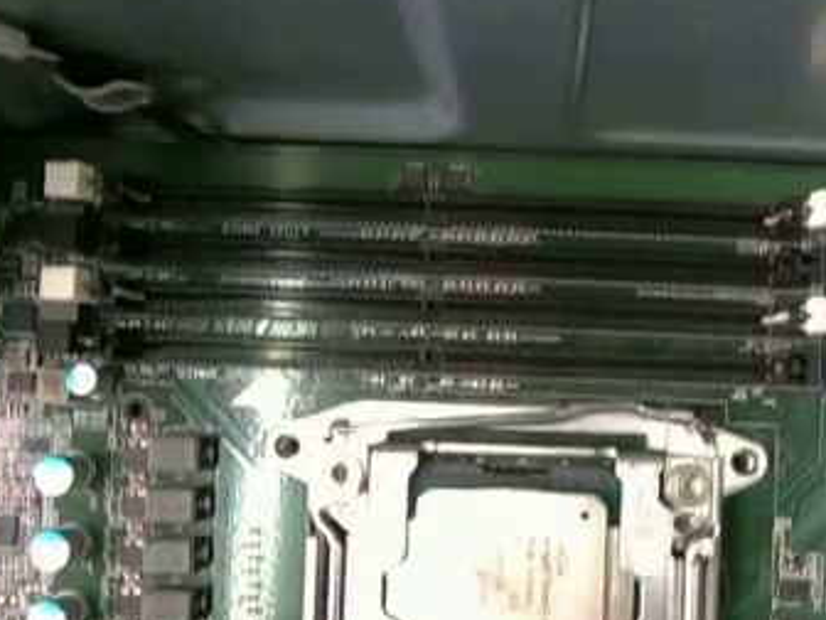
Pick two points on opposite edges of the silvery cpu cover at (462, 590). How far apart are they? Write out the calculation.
Physical span ~ 8.2 cm
Edges: (308, 587), (716, 596)
Span in pixels = sqrt((716 - 308)**2 + (596 - 587)**2) = 408 px
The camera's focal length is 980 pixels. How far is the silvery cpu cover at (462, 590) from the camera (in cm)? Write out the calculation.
Distance from the camera = focal length * physical span / span in pixels = 980 * 8.2 / 408 = 19.7 cm
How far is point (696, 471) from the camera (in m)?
0.20
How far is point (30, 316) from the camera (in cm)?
20.1
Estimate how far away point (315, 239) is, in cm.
20.1
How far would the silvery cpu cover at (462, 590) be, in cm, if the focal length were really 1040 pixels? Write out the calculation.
Distance from the camera = focal length * physical span / span in pixels = 1040 * 8.2 / 408 = 20.9 cm
